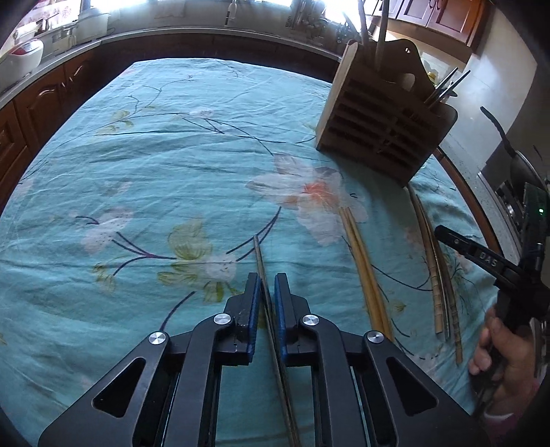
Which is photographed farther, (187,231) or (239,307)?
(187,231)

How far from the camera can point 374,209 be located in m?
0.200

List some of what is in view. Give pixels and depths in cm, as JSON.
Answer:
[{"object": "floral tablecloth", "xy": [144, 165], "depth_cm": 16.1}, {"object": "thin metal chopstick", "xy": [257, 251], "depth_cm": 14.2}, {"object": "wooden utensil holder", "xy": [381, 137], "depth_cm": 20.5}]

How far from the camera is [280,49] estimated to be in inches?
34.34

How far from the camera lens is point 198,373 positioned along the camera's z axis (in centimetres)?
5.1

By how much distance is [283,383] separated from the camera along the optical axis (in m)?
0.096

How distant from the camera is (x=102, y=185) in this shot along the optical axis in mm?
138

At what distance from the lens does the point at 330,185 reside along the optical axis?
20.2cm

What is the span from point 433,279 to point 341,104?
8.18 inches

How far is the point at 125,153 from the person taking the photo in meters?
0.164

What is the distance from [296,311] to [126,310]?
9.5 cm

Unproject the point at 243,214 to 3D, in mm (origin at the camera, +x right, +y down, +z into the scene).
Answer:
(-15, -8, 156)

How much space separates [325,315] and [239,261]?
0.219 feet

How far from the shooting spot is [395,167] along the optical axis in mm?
231

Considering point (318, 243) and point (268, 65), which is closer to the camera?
point (318, 243)

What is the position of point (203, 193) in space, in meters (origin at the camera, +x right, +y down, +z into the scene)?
(-0.047, -0.025, 0.158)

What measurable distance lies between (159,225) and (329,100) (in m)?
0.235
